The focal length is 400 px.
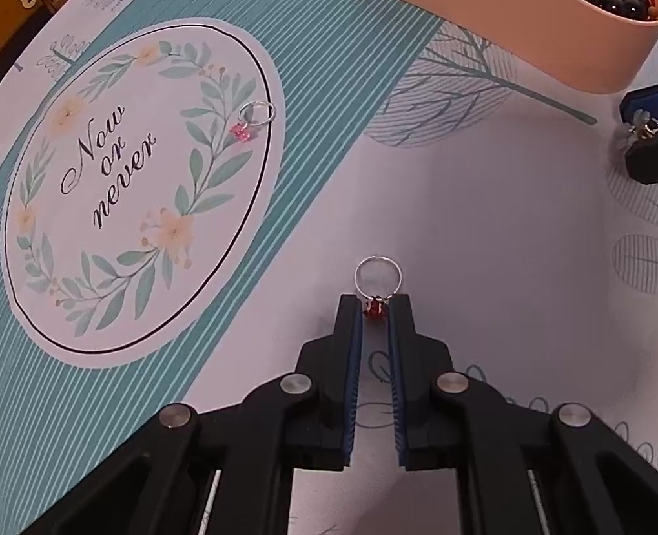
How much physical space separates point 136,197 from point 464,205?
145 mm

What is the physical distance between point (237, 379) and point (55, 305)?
0.110 meters

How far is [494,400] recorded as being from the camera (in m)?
0.075

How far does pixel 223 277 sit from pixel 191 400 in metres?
0.050

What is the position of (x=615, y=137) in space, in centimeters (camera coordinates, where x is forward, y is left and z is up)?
(12.7, -11.9, 5.0)

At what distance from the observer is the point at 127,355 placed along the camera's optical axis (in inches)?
5.97

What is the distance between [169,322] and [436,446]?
4.57 inches

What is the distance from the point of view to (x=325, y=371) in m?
0.092

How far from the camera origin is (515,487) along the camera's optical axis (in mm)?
54

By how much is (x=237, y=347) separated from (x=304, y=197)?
0.063 meters

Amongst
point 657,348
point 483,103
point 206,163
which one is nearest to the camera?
point 657,348

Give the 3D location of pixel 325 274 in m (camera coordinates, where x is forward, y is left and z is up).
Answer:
(0.142, 0.001, -0.003)

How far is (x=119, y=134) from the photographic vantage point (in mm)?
184

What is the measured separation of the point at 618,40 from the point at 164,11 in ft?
0.863

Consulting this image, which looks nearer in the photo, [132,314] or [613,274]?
[613,274]

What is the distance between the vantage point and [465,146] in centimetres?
14.1

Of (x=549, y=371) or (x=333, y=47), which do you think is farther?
(x=333, y=47)

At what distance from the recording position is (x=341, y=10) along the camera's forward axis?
0.174m

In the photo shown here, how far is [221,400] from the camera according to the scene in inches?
5.47

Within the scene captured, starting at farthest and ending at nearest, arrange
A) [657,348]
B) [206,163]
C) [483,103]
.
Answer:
[206,163] → [483,103] → [657,348]

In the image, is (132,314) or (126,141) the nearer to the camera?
(132,314)

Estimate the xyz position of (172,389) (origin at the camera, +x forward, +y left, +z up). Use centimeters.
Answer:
(14.4, 6.2, -5.0)

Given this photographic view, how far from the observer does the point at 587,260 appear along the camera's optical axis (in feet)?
0.397
